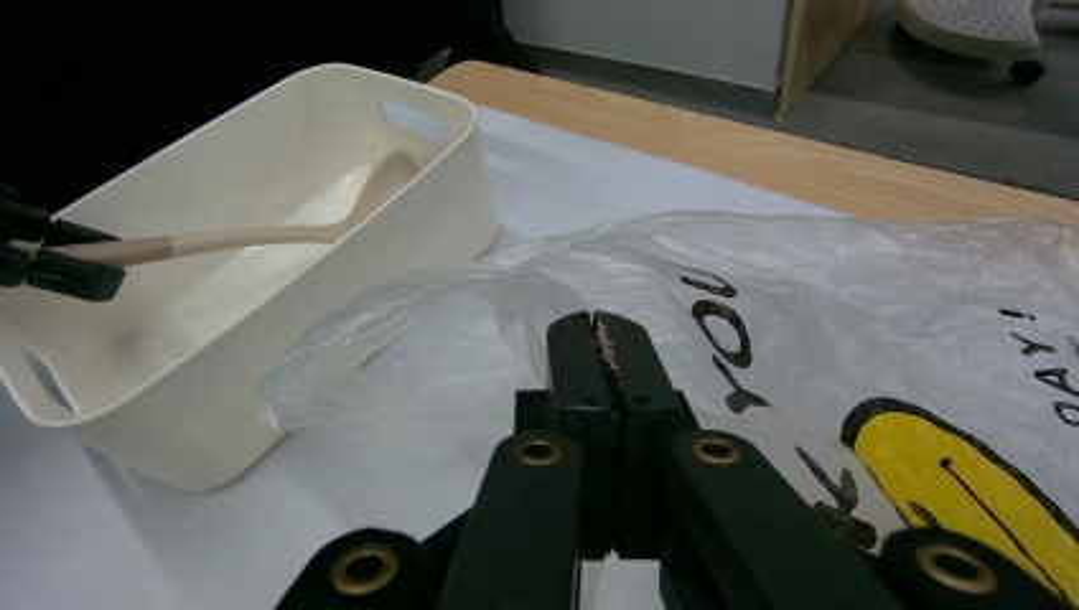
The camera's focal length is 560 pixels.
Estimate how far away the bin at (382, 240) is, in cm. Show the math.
Physical span ≈ 27.6 cm
Edges: (59, 428), (426, 87)
Apparent span = √((426 - 59)² + (428 - 87)²) = 501 px
Distance = focal length · physical span / apparent span = 560 · 27.6 / 501 = 30.9 cm
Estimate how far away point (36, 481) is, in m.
0.328
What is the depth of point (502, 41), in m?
1.462
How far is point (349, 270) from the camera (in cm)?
29.2
